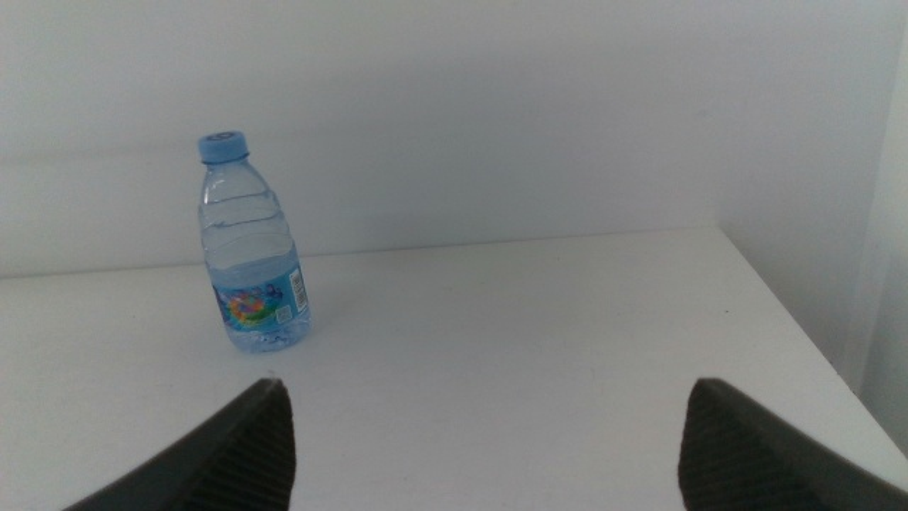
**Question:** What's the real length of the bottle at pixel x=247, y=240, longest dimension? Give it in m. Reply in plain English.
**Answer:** Judging from the image, the bottle at pixel x=247, y=240 is about 0.168 meters long.

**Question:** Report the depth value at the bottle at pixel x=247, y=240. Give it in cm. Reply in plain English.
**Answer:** In camera coordinates, the bottle at pixel x=247, y=240 has a depth of 47.3 centimeters.

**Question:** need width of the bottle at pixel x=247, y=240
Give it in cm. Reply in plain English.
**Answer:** To grasp the bottle at pixel x=247, y=240, the gripper must open about 6.4 centimeters.

